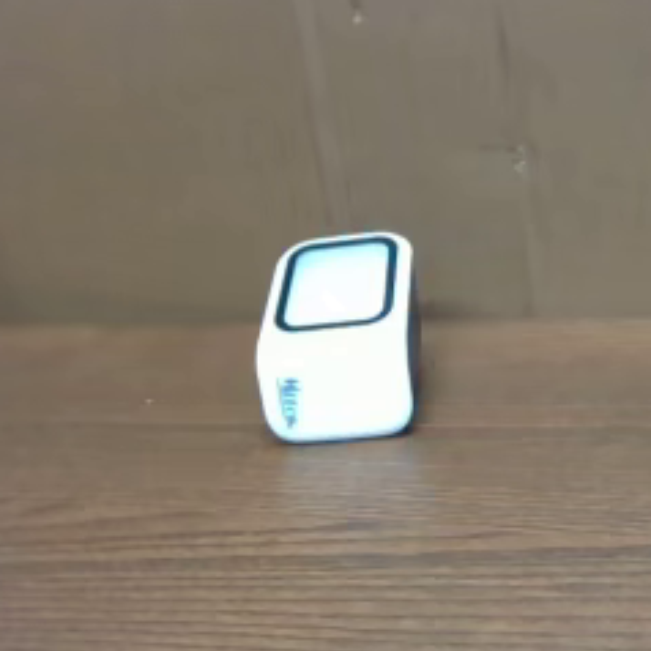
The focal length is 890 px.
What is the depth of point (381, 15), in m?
0.592
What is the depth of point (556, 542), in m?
0.411
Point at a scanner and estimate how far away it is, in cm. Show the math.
Pixel: (335, 343)
Opposite edges: (259, 343), (417, 334)
Apparent size = √((417 - 259)² + (343 - 334)²) = 158 px
Real size ≈ 9.3 cm
Distance = focal length × real size / apparent size = 890 × 9.3 / 158 = 52.4 cm
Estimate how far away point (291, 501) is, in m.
0.476
